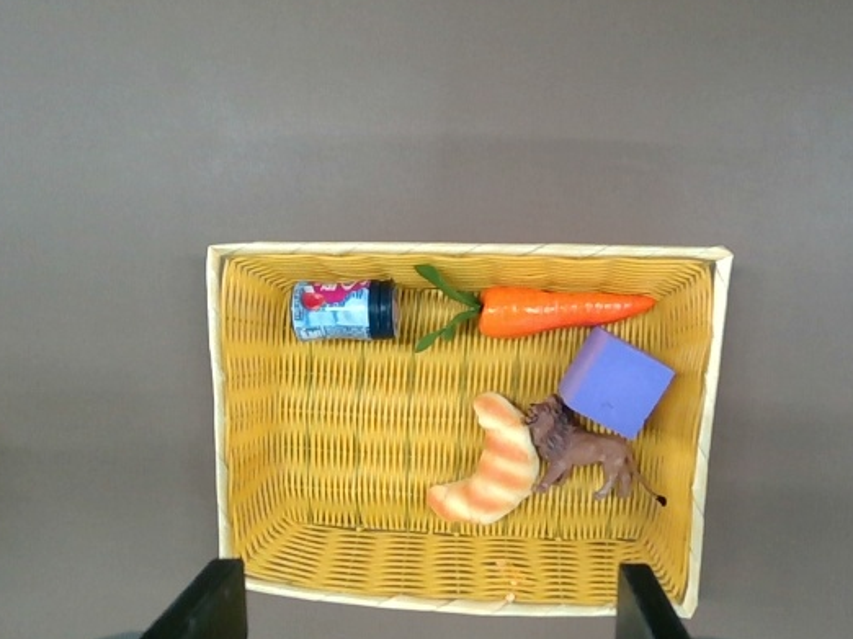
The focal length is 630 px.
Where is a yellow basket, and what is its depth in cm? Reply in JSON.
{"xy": [339, 430], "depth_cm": 55.3}
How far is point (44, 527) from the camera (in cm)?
58.3
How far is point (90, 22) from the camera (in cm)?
51.9
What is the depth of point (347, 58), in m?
0.513
